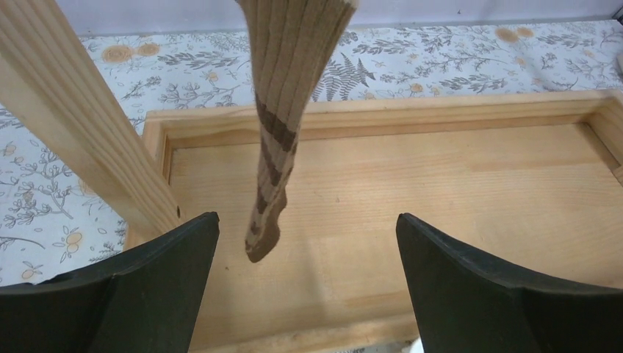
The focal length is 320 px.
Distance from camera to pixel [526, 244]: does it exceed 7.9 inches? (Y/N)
Y
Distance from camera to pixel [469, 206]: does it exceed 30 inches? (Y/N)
N
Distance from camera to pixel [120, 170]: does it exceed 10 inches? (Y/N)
N
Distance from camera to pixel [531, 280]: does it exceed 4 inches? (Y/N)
N
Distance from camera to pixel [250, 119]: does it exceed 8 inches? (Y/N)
Y
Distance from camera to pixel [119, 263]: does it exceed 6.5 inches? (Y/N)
N
